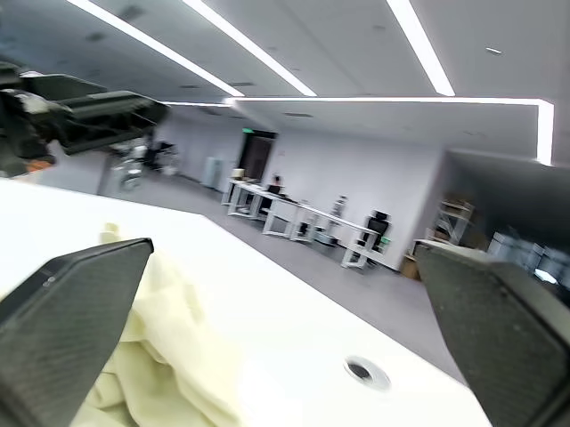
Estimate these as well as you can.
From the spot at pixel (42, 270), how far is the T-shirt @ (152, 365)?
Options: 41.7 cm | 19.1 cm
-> 19.1 cm
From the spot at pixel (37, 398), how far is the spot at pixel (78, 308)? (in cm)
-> 1.9 cm
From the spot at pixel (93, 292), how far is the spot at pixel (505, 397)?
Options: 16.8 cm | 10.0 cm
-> 10.0 cm
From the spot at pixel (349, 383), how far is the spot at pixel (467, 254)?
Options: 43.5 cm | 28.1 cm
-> 28.1 cm
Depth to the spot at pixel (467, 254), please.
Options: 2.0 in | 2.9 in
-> 2.9 in
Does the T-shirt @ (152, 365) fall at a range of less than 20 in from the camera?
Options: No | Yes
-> Yes
